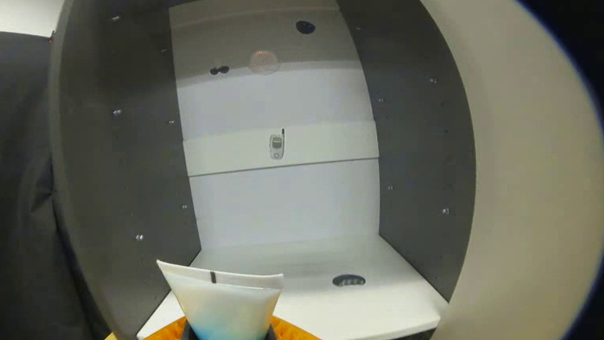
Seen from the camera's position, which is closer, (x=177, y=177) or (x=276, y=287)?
(x=276, y=287)

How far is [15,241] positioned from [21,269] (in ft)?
0.371

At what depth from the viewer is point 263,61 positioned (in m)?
0.439

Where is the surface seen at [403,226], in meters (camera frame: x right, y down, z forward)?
(0.157, 0.088, 0.363)

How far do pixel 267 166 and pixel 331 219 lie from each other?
154mm

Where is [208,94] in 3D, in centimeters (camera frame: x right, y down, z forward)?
(-15.6, -16.0, 43.0)

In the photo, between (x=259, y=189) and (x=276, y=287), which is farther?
(x=259, y=189)

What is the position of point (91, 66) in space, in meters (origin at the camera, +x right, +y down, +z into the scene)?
(-0.192, -0.131, 0.176)

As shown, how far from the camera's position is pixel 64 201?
136 millimetres

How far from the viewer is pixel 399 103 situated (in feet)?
1.118

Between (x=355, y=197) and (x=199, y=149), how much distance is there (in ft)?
0.946

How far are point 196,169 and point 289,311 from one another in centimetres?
30.9

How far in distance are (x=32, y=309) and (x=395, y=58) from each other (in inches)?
47.00

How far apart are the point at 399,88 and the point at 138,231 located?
1.268ft

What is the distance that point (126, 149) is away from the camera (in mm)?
236

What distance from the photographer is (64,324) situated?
0.455 metres

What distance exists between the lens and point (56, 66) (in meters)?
0.129

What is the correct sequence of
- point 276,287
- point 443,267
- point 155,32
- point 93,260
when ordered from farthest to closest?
1. point 155,32
2. point 443,267
3. point 93,260
4. point 276,287

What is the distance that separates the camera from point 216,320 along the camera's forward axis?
8.6cm

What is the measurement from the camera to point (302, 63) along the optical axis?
0.445 m

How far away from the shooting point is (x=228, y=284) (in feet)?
0.267

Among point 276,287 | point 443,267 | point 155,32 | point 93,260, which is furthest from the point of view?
point 155,32

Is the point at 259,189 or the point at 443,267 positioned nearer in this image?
the point at 443,267
